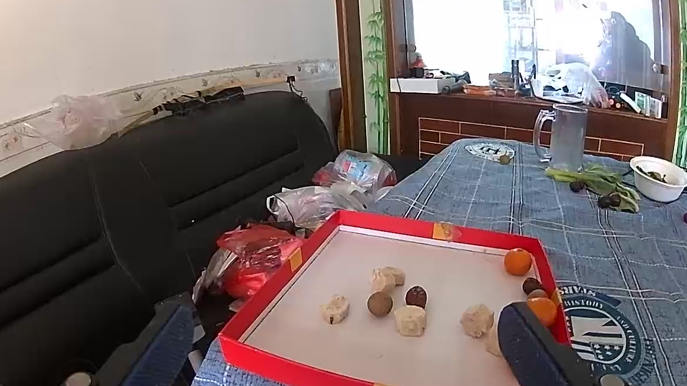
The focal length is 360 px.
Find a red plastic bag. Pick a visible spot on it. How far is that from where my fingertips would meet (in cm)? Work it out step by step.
Where the fingertips would meet: pixel (343, 297), depth: about 13.1 cm
Red plastic bag: pixel (261, 246), depth: about 83.0 cm
Ahead = object depth - fingertip depth = 83.0 - 13.1 = 69.9 cm
Right of the fingertips: about -19.3 cm
Down from the fingertips: about 6.6 cm
Distance = sqrt(ahead^2 + right^2 + down^2) = sqrt(69.9^2 + (-19.3)^2 + 6.6^2) = 72.8 cm
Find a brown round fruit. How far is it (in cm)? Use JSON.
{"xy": [414, 297], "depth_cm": 31.3}
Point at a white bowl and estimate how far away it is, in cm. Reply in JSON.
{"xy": [647, 188], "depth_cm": 51.9}
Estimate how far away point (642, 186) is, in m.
0.532
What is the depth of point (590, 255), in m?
0.391
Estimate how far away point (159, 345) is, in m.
0.081
